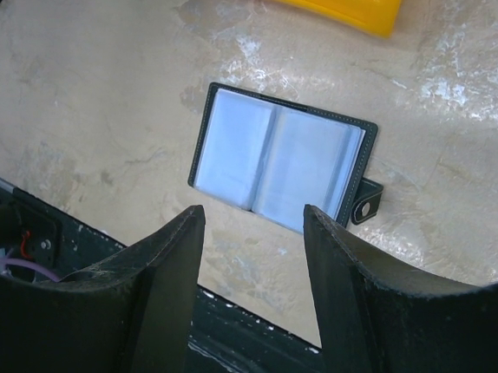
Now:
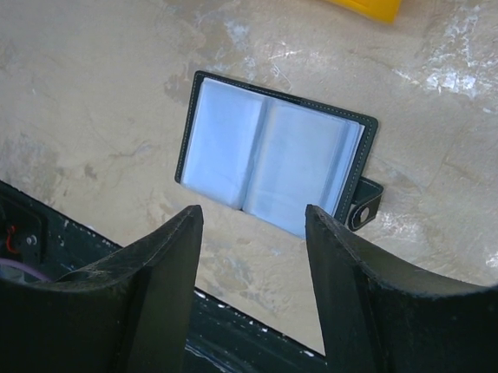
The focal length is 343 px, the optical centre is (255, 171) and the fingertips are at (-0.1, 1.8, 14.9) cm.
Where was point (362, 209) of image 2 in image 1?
[363, 204]
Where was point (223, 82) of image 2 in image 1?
[236, 92]
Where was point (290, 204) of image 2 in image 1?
[296, 204]
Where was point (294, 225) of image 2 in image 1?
[298, 224]
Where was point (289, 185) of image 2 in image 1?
[295, 186]
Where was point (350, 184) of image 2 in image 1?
[353, 184]
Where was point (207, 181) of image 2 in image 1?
[219, 184]
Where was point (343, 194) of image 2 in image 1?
[346, 194]
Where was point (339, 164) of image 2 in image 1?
[342, 166]
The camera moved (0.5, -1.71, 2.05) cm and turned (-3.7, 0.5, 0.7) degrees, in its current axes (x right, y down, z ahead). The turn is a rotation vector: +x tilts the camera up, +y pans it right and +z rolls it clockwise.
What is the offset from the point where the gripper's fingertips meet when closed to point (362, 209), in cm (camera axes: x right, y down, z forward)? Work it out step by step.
Same point in image 1: (363, 204)
Lens distortion: small
Without the rotation = (363, 204) rotated by (3.7, -0.5, -0.7) degrees = (360, 180)
Disparity in y = 180 - 209 = -29 px
Pixels from centre = 180 - 171 = 9 px
Depth = (focal length * move down - pixels from centre * move ahead) / disparity = (343 * (-1.71) - 9 * 2.05) / (-29) = (-586.53 - 18.45) / (-29) = -604.98 / (-29) = 20.9 cm
Right of the camera = (x - centre x) * depth / focal length = (362 - 255) * 20.9 / 343 = 6.5 cm
Down from the camera = (y - centre y) * depth / focal length = (209 - 171) * 20.9 / 343 = 2.3 cm
Offset = (right, down, depth) - fingertips = (6.5, 2.3, 20.9) - (-0.1, 1.8, 14.9) = (6.6, 0.5, 6.0) cm
Is that point where the fingertips would close? no
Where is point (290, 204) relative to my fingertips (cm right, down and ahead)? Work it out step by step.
Same point in image 1: (296, 204)
Lens distortion: small
Without the rotation = (296, 204) rotated by (3.7, -0.5, -0.7) degrees = (293, 181)
Disparity in y = 181 - 204 = -23 px
Pixels from centre = 181 - 171 = 10 px
Depth = (focal length * move down - pixels from centre * move ahead) / disparity = (343 * (-1.71) - 10 * 2.05) / (-23) = (-586.53 - 20.5) / (-23) = -607.03 / (-23) = 26.4 cm
Right of the camera = (x - centre x) * depth / focal length = (290 - 255) * 26.4 / 343 = 2.7 cm
Down from the camera = (y - centre y) * depth / focal length = (204 - 171) * 26.4 / 343 = 2.5 cm
Offset = (right, down, depth) - fingertips = (2.7, 2.5, 26.4) - (-0.1, 1.8, 14.9) = (2.8, 0.7, 11.5) cm
Is that point where the fingertips would close? no
